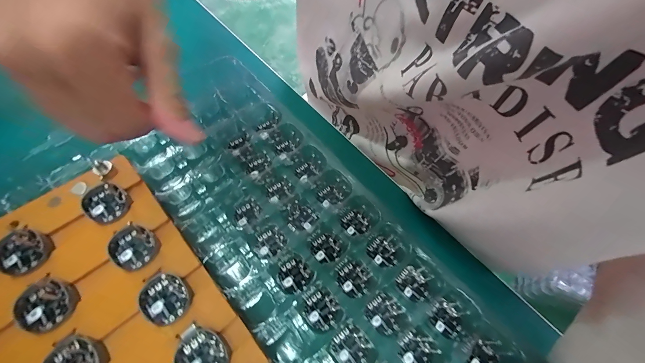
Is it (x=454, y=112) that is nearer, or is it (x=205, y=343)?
(x=205, y=343)

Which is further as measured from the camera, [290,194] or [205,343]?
[290,194]

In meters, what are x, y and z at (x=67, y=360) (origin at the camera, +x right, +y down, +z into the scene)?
(-0.135, 0.094, 0.153)

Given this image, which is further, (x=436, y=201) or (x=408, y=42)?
(x=436, y=201)

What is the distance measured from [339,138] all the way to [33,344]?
264 mm

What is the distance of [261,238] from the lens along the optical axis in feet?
0.775

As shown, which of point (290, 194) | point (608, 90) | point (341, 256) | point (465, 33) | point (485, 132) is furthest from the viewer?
point (290, 194)

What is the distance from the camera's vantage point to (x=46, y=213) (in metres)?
0.195

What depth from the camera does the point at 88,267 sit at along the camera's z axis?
0.182 metres

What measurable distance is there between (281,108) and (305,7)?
107 millimetres

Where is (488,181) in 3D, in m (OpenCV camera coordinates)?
(0.107, 0.000, 0.188)

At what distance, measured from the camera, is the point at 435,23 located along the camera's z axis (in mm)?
167

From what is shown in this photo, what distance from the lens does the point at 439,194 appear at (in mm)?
238

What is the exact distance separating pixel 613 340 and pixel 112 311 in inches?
10.29

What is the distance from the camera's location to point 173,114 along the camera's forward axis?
0.154 metres

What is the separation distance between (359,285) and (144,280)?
14.6 centimetres

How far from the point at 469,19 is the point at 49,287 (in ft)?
0.914

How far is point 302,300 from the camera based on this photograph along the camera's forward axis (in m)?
0.215

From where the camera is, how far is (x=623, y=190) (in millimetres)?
110

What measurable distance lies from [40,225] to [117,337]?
0.095 meters

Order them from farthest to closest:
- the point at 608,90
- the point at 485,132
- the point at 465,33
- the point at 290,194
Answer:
the point at 290,194 > the point at 485,132 > the point at 465,33 > the point at 608,90

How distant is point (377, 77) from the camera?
0.228 metres

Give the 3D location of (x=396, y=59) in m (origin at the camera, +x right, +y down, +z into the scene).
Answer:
(0.054, -0.088, 0.211)
